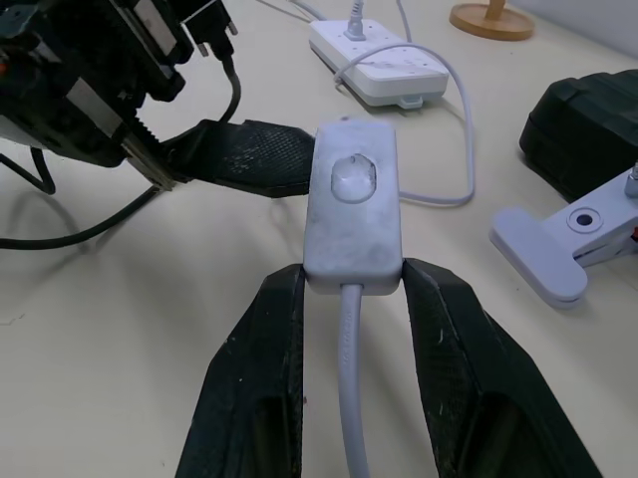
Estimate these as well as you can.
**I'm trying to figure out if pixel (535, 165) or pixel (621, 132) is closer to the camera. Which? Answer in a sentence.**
Pixel (621, 132) is closest.

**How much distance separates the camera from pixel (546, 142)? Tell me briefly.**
0.290 m from the camera.

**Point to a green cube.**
I can't answer that: there isn't a green cube in the photo.

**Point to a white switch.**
(351, 214)

